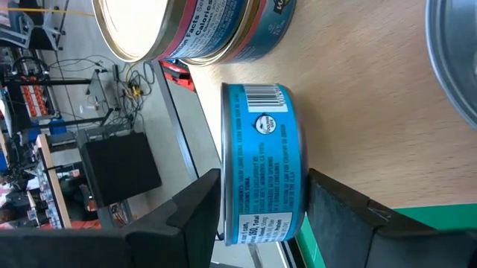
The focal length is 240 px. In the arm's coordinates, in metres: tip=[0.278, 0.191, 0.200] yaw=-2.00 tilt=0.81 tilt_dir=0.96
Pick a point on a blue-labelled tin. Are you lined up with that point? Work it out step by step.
Blue-labelled tin: at (261, 164)
Spot straight below the gripper: (262, 178)
Offset right in the picture ≈ 0.009 m
Offset up in the picture ≈ 0.012 m
Picture right, in the arm's axes = (cos(yaw), sin(yaw)) = (cos(-2.00), sin(-2.00)) = (-0.416, -0.909)
Picture up, in the arm's axes = (-sin(yaw), cos(yaw)) = (0.909, -0.416)
Move = offset right × picture right + offset up × picture up = 0.009 × (-0.416, -0.909) + 0.012 × (0.909, -0.416) = (0.007, -0.013) m
New position = tip + move = (0.278, 0.191) + (0.007, -0.013) = (0.285, 0.178) m
Distance to move = √(0.007² + (-0.013)²) = 0.015 m
Lined up (within 0.02 m)? 0.015 < 0.02, so yes
